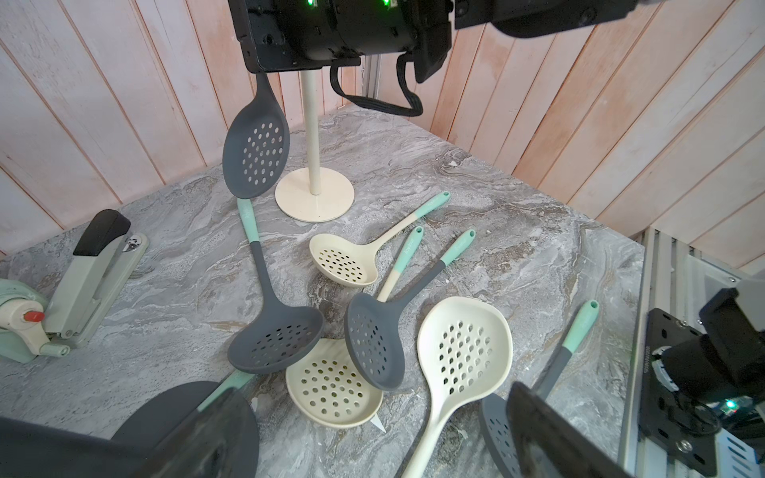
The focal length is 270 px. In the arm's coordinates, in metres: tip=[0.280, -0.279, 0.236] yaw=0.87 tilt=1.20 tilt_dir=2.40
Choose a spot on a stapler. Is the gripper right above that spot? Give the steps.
Stapler: pixel (70, 326)
Spot straight below the gripper: (354, 461)
Error right in the picture ≈ -0.306 m
Error up in the picture ≈ 0.102 m
Picture right, in the arm's axes = (cos(yaw), sin(yaw)) = (cos(0.87), sin(0.87)) = (0.645, 0.764)
Picture up, in the arm's axes = (-sin(yaw), cos(yaw)) = (-0.764, 0.645)
Move = error right × picture right + error up × picture up = -0.306 × (0.645, 0.764) + 0.102 × (-0.764, 0.645) = (-0.275, -0.168) m
New position = tip + move = (0.280, -0.279) + (-0.275, -0.168) = (0.005, -0.447) m
Distance to move = √((-0.275)² + (-0.168)²) = 0.322 m
Lined up (within 0.02 m)? 0.322 ≥ 0.02, so no
